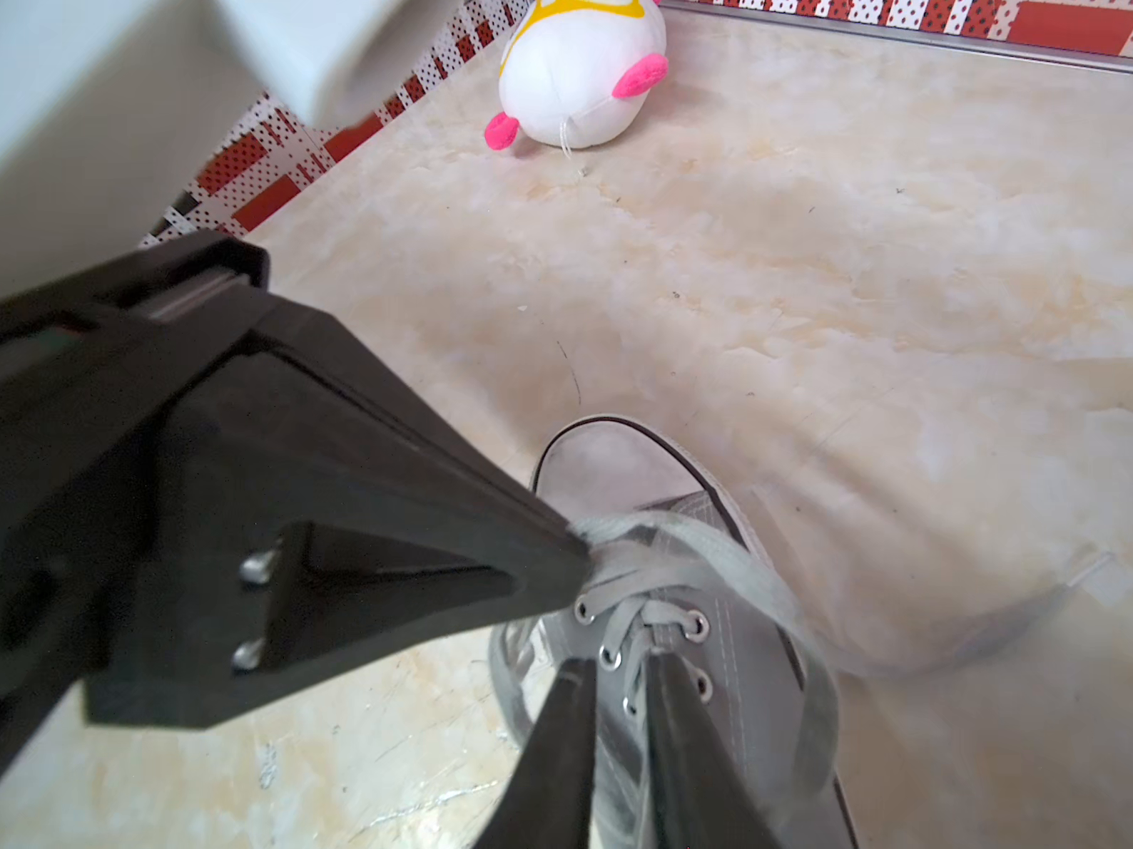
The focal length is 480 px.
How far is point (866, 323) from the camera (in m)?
0.240
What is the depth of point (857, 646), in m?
0.176
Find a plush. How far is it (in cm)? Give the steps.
Pixel: (583, 60)
Edge pixels: (499, 75), (666, 75)
Size in pixels = 666 - 499 = 167 px
True size ≈ 11.9 cm
Distance = focal length · true size / size in pixels = 480 · 11.9 / 167 = 34.2 cm
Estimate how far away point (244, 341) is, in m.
0.083
